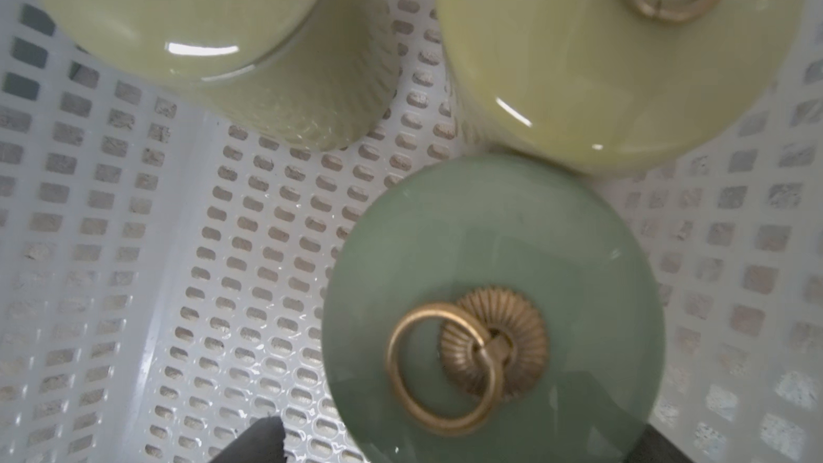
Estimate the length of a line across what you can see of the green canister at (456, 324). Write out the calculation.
True size: about 7.8 cm
Edge pixels: (329, 281), (657, 393)
Size in pixels = sqrt((657 - 329)^2 + (393 - 281)^2) = 347 px
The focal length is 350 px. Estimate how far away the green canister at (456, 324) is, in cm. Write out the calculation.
Distance from the camera = focal length * true size / size in pixels = 350 * 7.8 / 347 = 7.9 cm
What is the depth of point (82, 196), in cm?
13.9
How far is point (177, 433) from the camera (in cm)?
18.3
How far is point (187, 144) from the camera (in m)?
0.17
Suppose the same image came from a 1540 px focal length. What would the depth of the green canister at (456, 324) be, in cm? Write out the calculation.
Distance from the camera = focal length * true size / size in pixels = 1540 * 7.8 / 347 = 34.6 cm
